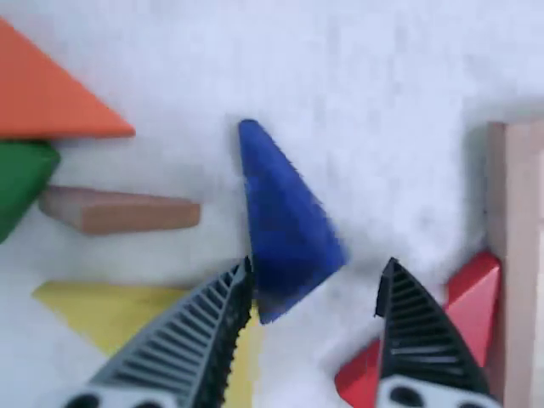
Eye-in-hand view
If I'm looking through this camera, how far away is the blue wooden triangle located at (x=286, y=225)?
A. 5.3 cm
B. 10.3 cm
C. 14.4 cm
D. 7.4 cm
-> B. 10.3 cm
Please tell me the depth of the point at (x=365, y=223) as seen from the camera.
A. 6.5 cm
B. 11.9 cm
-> B. 11.9 cm
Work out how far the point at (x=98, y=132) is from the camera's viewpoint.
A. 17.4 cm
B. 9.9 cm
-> B. 9.9 cm
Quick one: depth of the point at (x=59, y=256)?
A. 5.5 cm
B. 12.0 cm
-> B. 12.0 cm
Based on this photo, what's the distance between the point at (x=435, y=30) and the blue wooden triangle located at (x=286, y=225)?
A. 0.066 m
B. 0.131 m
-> A. 0.066 m
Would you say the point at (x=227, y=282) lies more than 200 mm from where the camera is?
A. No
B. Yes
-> A. No
